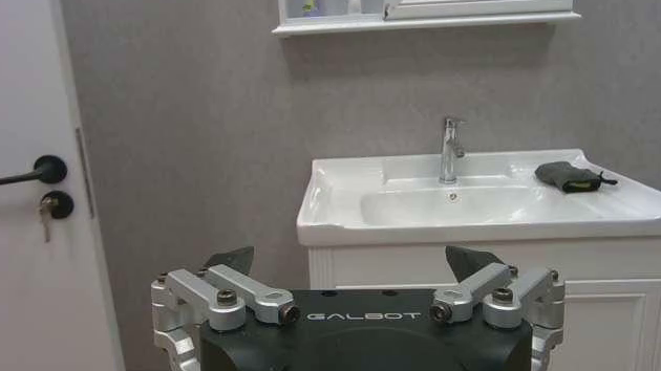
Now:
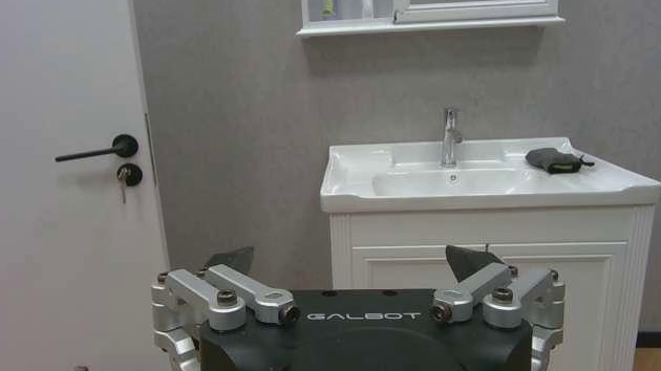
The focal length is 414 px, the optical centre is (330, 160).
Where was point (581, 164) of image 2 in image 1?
[601, 181]
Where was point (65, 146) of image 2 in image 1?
out of view
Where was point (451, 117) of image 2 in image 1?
[451, 127]
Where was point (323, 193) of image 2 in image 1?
[301, 222]
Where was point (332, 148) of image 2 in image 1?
[315, 162]
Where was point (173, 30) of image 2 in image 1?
[132, 29]
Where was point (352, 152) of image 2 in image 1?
[337, 167]
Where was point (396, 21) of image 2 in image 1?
[387, 17]
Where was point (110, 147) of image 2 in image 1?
[31, 171]
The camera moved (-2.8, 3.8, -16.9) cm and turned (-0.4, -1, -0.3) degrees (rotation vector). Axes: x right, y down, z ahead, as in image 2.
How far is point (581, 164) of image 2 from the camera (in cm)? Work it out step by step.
Same point in image 1: (601, 181)
Lens distortion: small
Corrected for the turn = (601, 181) rotated by (0.4, 1, 0.3) degrees = (611, 180)
Shift in x = 611 - 581 = 30 px
Pixels from centre = 611 - 330 = 281 px
Depth = (focal length * move right - pixels from centre * move ahead) / shift = (414 * (-2.8) - 281 * (-16.9)) / 30 = (-1159.2 - (-4748.9)) / 30 = 3589.7 / 30 = 119.7 cm
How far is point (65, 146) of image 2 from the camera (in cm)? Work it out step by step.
Same point in image 1: out of view, so can't triangulate
Depth by eye ≈ 85.4 cm
